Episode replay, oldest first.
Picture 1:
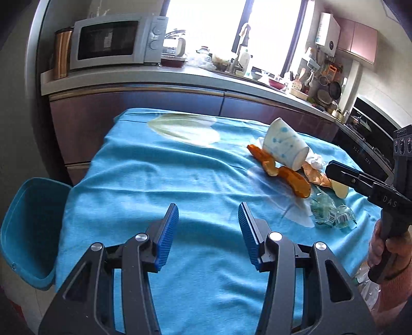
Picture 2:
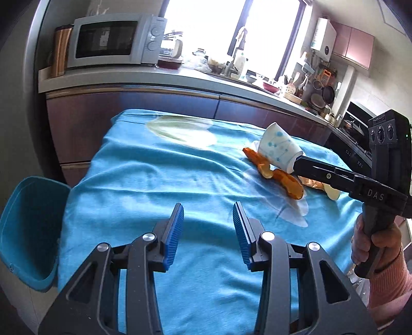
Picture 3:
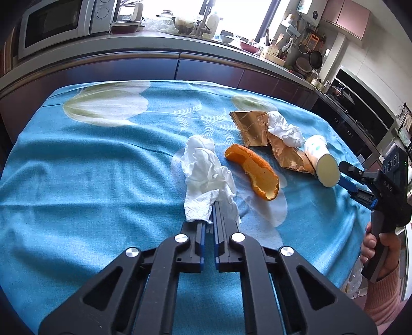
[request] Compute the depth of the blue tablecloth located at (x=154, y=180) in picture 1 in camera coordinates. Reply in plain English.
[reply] The image puts the blue tablecloth located at (x=154, y=180) in picture 1 at a depth of 19.9 cm.
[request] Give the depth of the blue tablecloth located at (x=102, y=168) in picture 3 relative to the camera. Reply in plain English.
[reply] Looking through the camera, the blue tablecloth located at (x=102, y=168) in picture 3 is about 13.2 cm away.
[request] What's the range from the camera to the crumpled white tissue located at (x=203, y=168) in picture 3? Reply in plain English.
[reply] Relative to the camera, the crumpled white tissue located at (x=203, y=168) in picture 3 sits at a depth of 12.3 cm.
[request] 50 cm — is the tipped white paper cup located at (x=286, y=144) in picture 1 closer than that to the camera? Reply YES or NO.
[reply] YES
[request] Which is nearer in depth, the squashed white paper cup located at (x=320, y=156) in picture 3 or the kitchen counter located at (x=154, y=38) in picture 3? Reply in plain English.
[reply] Measured from the camera, the closer of the squashed white paper cup located at (x=320, y=156) in picture 3 and the kitchen counter located at (x=154, y=38) in picture 3 is the squashed white paper cup.
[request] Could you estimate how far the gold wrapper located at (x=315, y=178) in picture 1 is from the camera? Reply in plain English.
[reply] The distance from the camera to the gold wrapper located at (x=315, y=178) in picture 1 is 28.3 cm.
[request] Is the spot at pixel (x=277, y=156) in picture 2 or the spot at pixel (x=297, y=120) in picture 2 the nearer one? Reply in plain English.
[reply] Of the spot at pixel (x=277, y=156) in picture 2 and the spot at pixel (x=297, y=120) in picture 2, the one in front from the camera's view is the spot at pixel (x=277, y=156) in picture 2.
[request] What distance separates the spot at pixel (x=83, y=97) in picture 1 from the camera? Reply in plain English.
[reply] The image puts the spot at pixel (x=83, y=97) in picture 1 at a depth of 37.8 cm.
